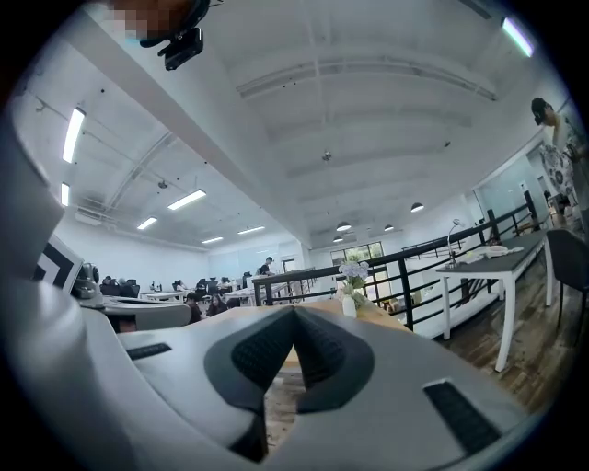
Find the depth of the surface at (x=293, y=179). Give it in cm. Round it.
389 cm
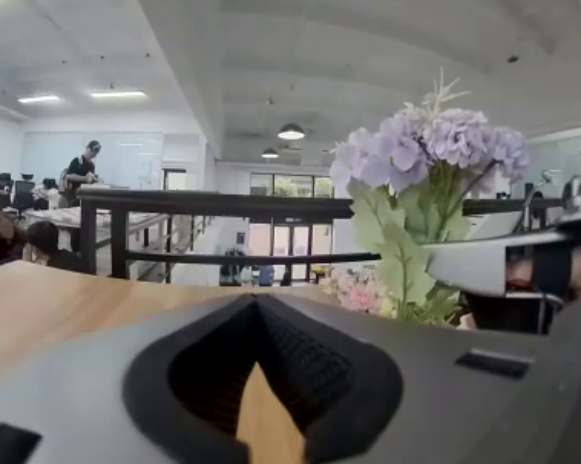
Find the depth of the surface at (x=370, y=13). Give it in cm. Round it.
232 cm
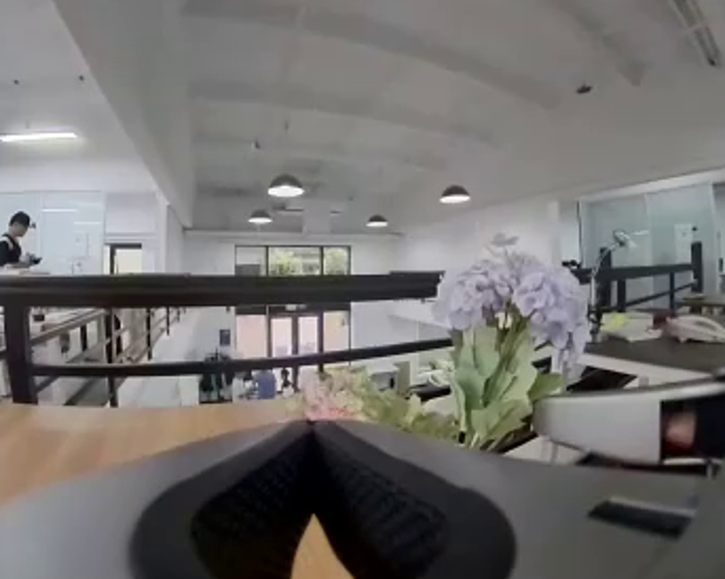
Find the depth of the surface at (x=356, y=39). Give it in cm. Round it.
294 cm
